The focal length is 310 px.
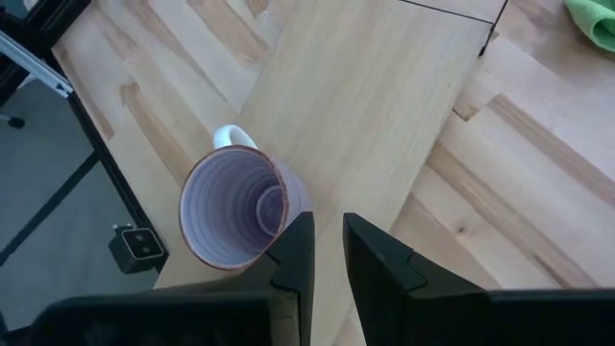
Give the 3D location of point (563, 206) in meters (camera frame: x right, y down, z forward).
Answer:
(0.231, 0.031, 0.279)

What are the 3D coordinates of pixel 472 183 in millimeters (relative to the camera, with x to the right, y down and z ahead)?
(161, 11, 305)

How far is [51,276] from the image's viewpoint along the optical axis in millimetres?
1615

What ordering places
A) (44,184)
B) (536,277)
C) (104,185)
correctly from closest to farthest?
(536,277) < (104,185) < (44,184)

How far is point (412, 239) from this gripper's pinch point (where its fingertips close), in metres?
0.231

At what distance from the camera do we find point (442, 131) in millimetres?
321

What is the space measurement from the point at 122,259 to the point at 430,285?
387mm

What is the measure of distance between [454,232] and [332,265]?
0.124 metres

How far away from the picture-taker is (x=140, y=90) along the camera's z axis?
1.511ft

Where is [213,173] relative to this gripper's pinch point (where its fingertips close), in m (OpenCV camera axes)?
(-0.082, -0.018, 0.130)

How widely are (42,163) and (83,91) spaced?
66.49 inches

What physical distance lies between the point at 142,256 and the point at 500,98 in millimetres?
424

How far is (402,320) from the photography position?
0.207 feet

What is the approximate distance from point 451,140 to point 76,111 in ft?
1.808

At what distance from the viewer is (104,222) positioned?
1.559 m

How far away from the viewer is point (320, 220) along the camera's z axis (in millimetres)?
300

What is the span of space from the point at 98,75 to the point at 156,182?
8.68 inches

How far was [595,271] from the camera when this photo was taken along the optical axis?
0.265 m

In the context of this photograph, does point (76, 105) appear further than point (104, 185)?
No

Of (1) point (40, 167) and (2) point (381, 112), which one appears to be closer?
(2) point (381, 112)

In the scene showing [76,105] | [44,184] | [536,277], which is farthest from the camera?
[44,184]

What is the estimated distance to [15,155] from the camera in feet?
5.990

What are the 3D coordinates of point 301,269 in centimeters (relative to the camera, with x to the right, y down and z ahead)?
(-0.1, 2.1, 6.6)

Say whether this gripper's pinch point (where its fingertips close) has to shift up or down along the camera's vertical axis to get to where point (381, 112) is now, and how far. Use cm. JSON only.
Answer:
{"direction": "up", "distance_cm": 7.5}

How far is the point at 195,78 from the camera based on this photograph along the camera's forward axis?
1.417 feet

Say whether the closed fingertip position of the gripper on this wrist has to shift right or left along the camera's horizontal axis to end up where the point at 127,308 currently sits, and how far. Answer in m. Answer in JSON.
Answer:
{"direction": "left", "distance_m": 0.030}

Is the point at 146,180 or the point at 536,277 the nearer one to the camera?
the point at 536,277
